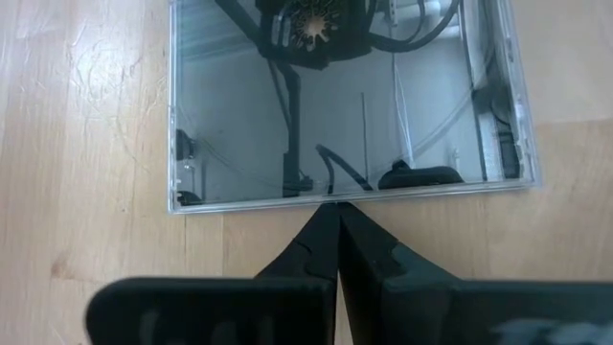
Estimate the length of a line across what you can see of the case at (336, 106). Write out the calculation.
Physical size ≈ 12.8 cm
Edges: (169, 106), (529, 106)
Size in the image = 529 - 169 = 360 px
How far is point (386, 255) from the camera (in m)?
0.069
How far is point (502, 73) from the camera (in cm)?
9.3
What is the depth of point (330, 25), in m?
0.115
